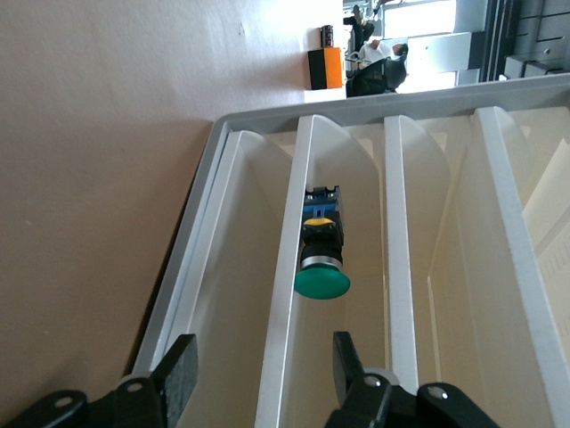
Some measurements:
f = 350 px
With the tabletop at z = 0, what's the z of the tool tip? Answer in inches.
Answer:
~3.6 inches
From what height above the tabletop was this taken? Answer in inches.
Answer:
~5.7 inches
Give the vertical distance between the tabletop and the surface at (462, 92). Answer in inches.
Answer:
~8.0 inches
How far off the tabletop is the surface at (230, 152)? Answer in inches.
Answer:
~0.8 inches
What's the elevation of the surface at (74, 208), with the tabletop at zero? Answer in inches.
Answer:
~0.0 inches
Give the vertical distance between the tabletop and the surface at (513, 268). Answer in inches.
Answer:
~8.5 inches
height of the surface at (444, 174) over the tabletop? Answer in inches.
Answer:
~7.9 inches
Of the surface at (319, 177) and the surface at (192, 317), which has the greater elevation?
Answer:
The surface at (319, 177)
